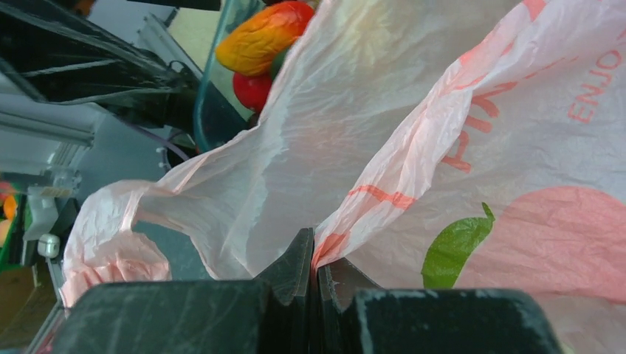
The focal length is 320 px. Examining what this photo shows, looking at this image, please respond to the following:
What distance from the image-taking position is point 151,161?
1.871 ft

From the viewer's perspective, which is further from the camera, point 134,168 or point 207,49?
point 134,168

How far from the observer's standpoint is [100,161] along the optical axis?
2.197 ft

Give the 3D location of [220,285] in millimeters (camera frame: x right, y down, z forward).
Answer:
(-10, 11, 34)

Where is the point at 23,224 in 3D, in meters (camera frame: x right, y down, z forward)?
(-0.680, 0.099, 0.728)

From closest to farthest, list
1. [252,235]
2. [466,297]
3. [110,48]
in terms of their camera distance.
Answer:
[466,297] < [110,48] < [252,235]

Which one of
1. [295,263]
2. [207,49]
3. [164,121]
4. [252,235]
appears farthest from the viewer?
[207,49]

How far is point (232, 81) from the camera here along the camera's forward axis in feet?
1.280

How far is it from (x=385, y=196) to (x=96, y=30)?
0.171 m

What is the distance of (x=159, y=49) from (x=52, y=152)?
13.86 inches

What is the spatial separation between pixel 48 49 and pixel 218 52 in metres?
0.181

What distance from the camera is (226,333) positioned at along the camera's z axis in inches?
1.18

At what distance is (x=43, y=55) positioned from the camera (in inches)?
6.69

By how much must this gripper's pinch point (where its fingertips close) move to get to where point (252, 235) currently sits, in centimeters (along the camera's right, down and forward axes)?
(-4.2, 0.9, 6.0)

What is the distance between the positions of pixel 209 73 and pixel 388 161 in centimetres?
34.9

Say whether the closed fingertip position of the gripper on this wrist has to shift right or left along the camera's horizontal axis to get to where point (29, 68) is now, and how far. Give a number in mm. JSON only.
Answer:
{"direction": "left", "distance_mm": 153}

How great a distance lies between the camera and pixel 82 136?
693 millimetres

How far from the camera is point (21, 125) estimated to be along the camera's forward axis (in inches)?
24.22

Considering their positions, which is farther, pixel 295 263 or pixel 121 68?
pixel 121 68

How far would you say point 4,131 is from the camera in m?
0.618

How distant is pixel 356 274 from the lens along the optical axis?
89 mm

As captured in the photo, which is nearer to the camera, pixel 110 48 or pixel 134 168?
pixel 110 48

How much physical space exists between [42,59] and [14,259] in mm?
881

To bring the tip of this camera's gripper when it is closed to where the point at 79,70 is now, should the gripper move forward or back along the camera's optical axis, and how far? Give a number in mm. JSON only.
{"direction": "forward", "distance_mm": 30}

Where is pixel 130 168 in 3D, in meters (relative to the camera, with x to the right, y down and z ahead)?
(-0.360, -0.025, 0.606)

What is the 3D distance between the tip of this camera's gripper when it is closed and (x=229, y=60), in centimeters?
25.4

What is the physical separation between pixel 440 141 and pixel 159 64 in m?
0.163
